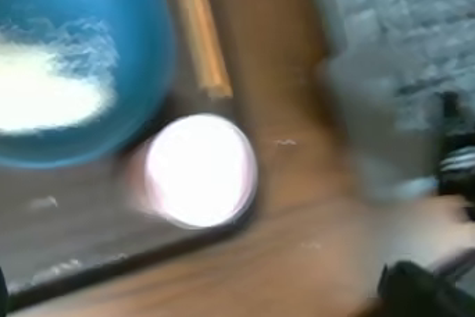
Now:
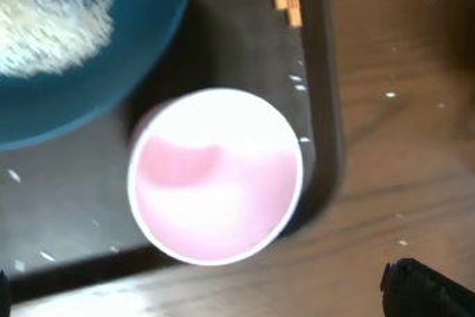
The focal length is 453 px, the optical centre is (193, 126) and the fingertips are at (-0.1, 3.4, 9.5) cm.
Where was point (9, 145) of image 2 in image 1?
[50, 164]
